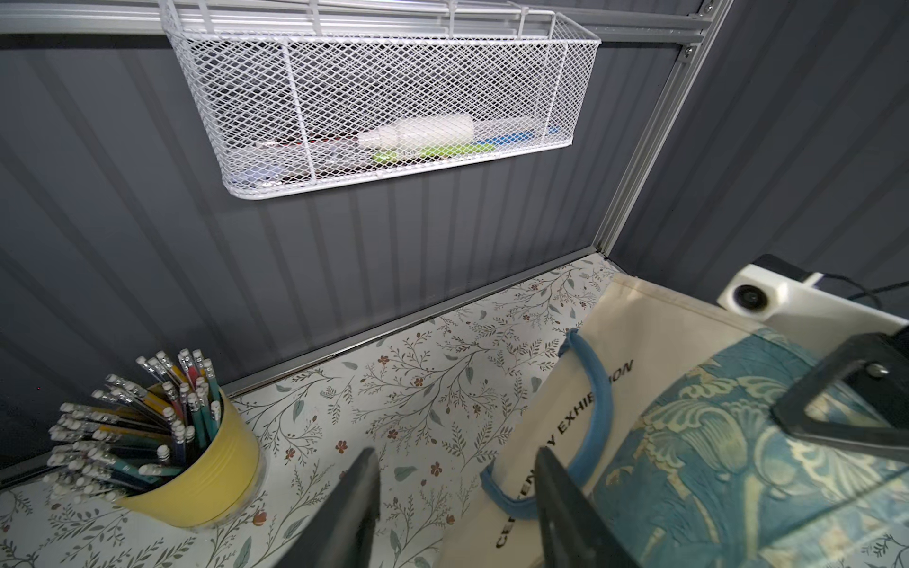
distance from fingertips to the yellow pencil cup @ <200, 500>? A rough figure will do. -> 374 mm
